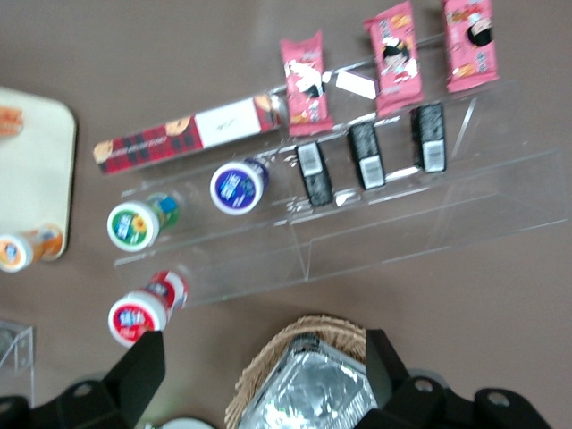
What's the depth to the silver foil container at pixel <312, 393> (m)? Maybe 0.534 m.
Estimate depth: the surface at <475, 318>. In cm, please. The surface at <475, 318> sits about 55.5 cm away.
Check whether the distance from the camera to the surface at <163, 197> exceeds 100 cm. No.
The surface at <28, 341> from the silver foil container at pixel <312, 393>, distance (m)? Best guess: 0.551 m.
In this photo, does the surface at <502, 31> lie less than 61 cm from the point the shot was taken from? Yes.
